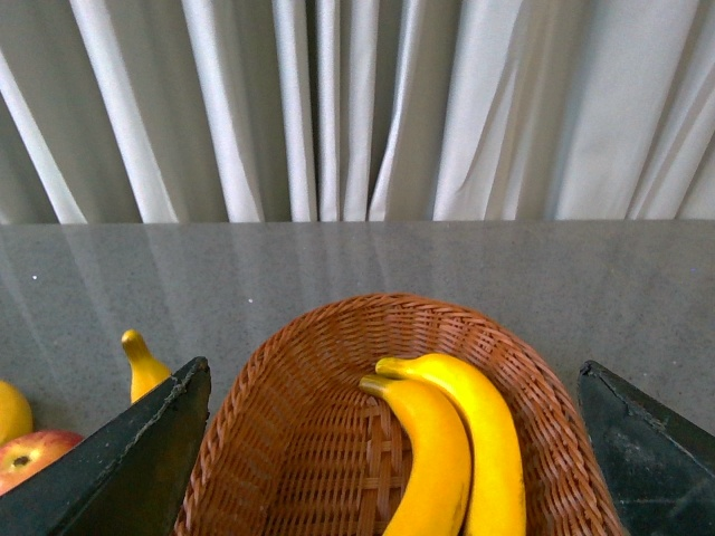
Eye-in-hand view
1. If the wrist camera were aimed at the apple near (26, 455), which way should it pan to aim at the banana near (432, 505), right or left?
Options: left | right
right
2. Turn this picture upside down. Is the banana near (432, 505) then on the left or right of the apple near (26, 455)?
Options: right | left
left
